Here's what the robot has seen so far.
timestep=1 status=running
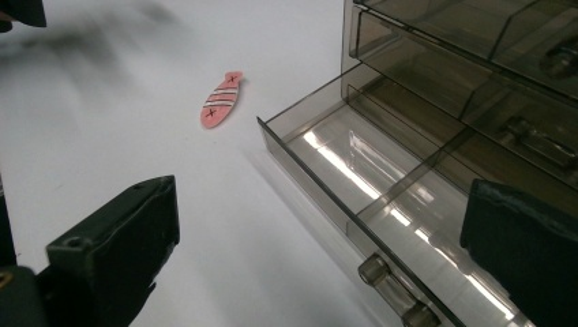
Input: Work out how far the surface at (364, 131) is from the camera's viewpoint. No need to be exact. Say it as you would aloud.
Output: One hundred ninety-three millimetres.
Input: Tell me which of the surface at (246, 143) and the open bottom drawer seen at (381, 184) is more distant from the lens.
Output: The surface at (246, 143).
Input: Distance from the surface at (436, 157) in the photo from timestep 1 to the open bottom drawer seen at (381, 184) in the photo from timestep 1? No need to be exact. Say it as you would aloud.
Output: Thirty-three millimetres.
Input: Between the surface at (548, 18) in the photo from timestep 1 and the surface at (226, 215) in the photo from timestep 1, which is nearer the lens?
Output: The surface at (548, 18) in the photo from timestep 1.
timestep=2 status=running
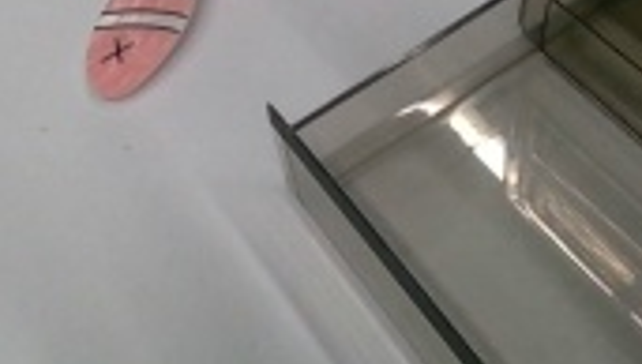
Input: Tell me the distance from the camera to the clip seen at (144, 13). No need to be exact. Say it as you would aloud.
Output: Two hundred two millimetres.
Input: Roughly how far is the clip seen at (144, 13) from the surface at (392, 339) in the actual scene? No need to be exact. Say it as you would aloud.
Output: One hundred two millimetres.
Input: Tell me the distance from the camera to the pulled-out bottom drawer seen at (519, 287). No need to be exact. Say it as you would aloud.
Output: One hundred sixty-three millimetres.
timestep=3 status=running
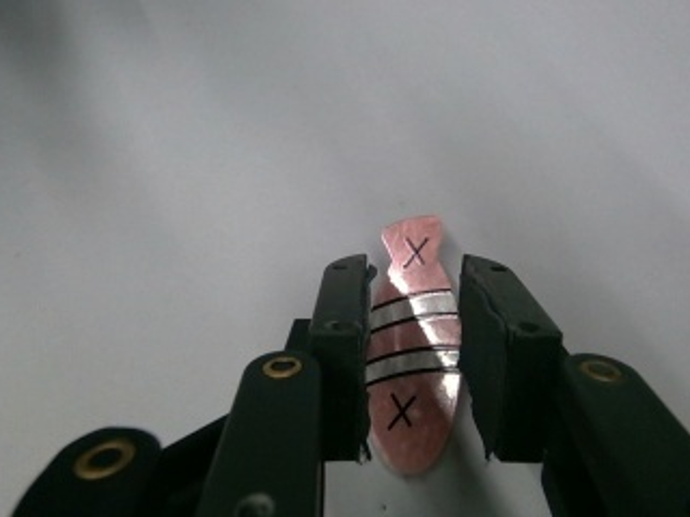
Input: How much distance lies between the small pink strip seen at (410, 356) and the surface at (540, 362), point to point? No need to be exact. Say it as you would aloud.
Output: Twenty-nine millimetres.
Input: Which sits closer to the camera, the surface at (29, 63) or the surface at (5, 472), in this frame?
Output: The surface at (5, 472).
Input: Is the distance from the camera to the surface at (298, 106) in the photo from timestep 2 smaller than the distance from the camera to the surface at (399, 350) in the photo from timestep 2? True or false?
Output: False.
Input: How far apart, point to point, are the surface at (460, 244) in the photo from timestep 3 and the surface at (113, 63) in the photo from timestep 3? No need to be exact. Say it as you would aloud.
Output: One hundred twenty-five millimetres.
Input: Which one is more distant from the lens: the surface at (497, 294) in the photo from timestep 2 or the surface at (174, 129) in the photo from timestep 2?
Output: The surface at (174, 129) in the photo from timestep 2.
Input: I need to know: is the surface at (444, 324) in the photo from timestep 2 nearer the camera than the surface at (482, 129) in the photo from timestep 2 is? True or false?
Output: True.
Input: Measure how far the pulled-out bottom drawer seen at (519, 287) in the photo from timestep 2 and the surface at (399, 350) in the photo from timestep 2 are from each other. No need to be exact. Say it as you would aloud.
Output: Twenty-six millimetres.
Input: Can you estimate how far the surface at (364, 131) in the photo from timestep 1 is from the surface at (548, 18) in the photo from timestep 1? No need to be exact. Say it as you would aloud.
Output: One hundred six millimetres.
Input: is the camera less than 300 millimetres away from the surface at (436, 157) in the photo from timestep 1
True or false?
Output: True.
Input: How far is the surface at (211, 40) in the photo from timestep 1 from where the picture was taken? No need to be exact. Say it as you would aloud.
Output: Two hundred eighty-seven millimetres.
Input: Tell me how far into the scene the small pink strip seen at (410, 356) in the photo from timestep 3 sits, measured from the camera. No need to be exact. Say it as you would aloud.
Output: Ninety-two millimetres.
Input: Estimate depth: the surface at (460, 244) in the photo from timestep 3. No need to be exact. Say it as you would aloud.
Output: One hundred eighteen millimetres.
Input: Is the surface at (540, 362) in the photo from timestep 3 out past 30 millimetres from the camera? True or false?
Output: True.
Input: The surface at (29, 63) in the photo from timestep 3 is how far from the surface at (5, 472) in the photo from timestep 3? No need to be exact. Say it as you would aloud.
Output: One hundred twenty-five millimetres.
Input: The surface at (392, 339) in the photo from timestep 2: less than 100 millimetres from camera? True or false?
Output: False.
